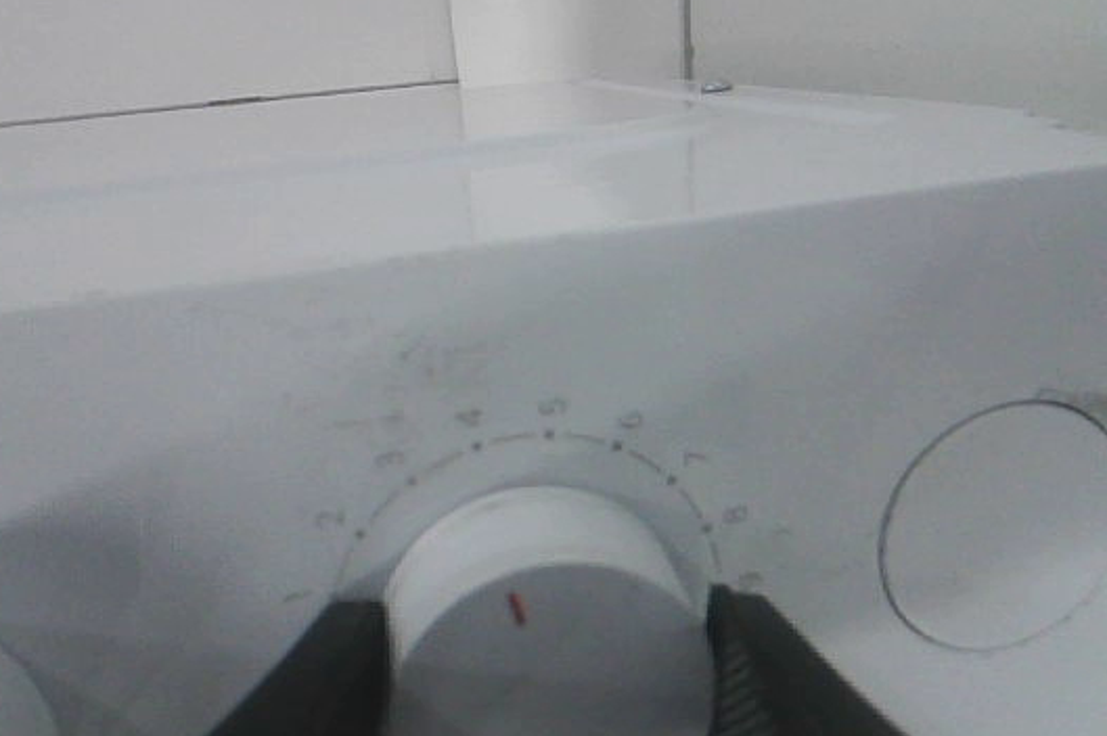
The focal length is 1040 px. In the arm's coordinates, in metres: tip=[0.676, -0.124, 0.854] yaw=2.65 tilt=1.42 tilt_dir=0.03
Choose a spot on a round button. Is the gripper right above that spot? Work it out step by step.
Round button: pixel (1009, 515)
Where the gripper would land: (539, 682)
Offset right in the image ~ -0.012 m, after correcting for the viewing angle (in raw pixels, the point is right of the landing spot)
Offset up in the image ~ 0.001 m
Image right, in the arm's axes = (cos(yaw), sin(yaw)) = (cos(2.65), sin(2.65)) = (-0.882, 0.472)
Image up, in the arm's axes = (-sin(yaw), cos(yaw)) = (-0.472, -0.882)
Move = offset right * image right + offset up * image up = -0.012 * (-0.882, 0.472) + 0.001 * (-0.472, -0.882) = (0.010, -0.007) m
Goal = tip + move = (0.676, -0.124) + (0.010, -0.007) = (0.686, -0.131) m
Length of the move = sqrt(0.010**2 + (-0.007)**2) = 0.012 m
Lined up (within 0.02 m)? 0.012 < 0.02, so yes
